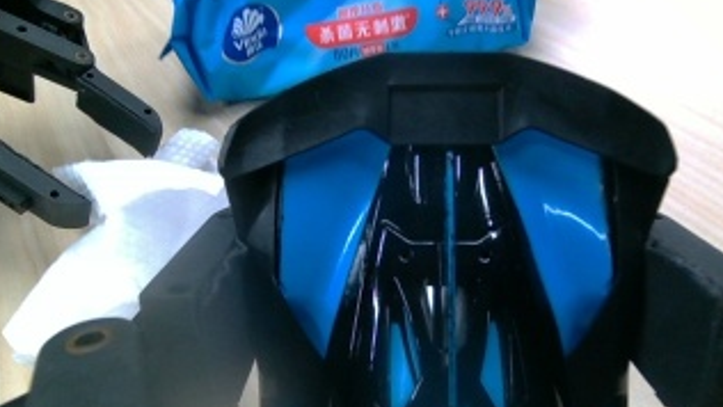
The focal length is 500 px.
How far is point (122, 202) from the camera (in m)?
0.186
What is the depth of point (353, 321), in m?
0.079
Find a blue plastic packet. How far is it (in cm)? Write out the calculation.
Pixel: (298, 1)
Endpoints: (175, 14), (531, 14)
Span in pixels = 531 − 175 = 356 px
Physical span ≈ 18.6 cm
Depth = focal length × physical span / span in pixels = 500 × 18.6 / 356 = 26.1 cm
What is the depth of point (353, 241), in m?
0.077
